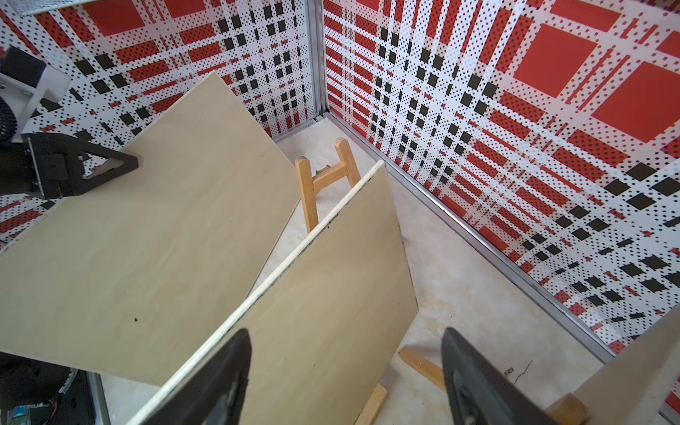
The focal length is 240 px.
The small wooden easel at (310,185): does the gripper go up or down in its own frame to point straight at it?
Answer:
down
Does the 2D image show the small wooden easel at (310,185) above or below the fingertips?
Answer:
above
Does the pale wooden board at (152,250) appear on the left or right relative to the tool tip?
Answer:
left
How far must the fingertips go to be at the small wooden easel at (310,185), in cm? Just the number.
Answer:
28.8
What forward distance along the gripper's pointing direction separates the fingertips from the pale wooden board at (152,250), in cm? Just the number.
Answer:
23.5
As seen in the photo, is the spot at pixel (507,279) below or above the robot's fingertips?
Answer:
above
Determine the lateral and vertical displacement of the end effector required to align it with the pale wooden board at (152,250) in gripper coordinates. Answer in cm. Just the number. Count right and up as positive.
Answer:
[-29.4, -12.7]
